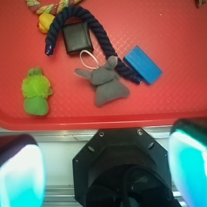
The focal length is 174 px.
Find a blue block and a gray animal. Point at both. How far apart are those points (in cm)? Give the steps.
Blue block: at (143, 64), depth: about 27.2 cm
Gray animal: at (104, 83), depth: about 25.1 cm
Difference in the image plane: about 6.7 cm
Depth difference = 27.2 - 25.1 = 2.1 cm
Distance = sqrt(difference in the image plane^2 + depth difference^2) = sqrt(6.7^2 + 2.1^2) = 7.0 cm
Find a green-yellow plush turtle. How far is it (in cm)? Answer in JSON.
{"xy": [36, 91], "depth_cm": 24.8}
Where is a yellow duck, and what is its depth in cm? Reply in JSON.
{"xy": [45, 21], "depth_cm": 26.1}
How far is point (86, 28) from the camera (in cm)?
26.2
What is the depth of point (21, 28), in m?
0.284
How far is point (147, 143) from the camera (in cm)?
25.6
